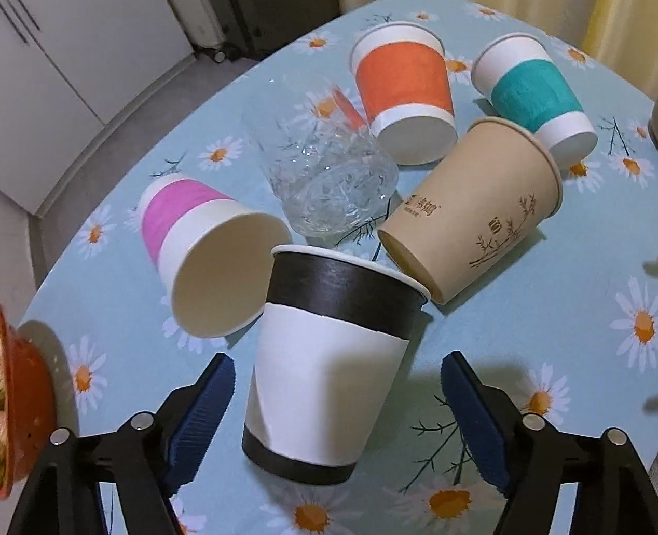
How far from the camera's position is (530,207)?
13.1 centimetres

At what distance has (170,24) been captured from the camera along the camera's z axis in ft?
3.024

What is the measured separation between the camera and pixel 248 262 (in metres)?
0.160

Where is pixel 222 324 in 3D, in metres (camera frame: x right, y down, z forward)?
(-0.059, 0.031, 0.168)

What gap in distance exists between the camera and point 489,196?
0.425 ft

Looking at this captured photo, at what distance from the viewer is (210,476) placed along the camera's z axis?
15.5 centimetres

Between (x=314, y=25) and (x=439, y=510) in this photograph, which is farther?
(x=314, y=25)

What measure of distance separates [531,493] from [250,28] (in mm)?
1219

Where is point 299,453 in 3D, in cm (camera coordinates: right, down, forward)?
(-1.2, 7.1, 10.7)

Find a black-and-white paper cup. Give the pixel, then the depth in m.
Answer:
[328, 367], 0.112 m

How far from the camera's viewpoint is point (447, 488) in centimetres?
13.3

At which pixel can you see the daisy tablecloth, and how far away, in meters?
(572, 321), 0.152 meters

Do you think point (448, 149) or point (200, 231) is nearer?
point (200, 231)

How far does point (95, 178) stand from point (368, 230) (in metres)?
1.270

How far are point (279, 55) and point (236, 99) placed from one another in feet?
0.272

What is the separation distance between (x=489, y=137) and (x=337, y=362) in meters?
0.127

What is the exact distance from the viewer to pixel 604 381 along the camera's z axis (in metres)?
0.132

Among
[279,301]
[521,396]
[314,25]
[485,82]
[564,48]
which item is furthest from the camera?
[314,25]

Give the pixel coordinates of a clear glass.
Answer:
(323,171)

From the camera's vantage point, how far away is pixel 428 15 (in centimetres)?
29.9
